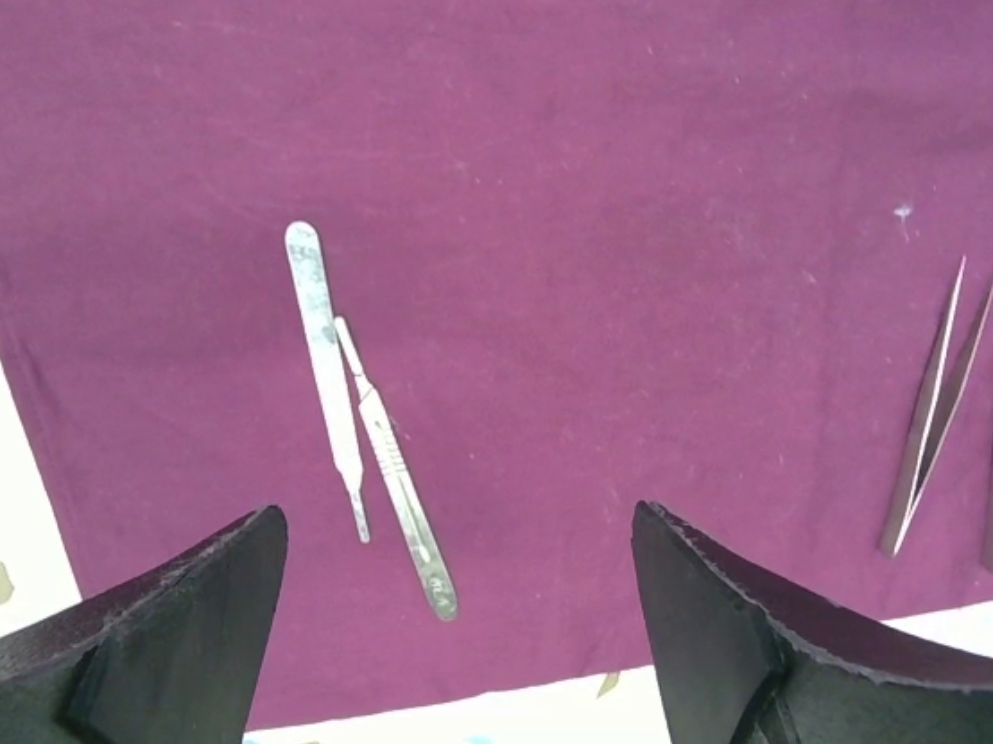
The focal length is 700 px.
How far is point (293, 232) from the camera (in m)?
0.239
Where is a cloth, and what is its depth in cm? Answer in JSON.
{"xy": [649, 212], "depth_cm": 25.4}
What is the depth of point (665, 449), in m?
0.285
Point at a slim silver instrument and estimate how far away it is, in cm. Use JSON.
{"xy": [302, 242], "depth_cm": 24.1}
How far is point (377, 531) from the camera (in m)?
0.279
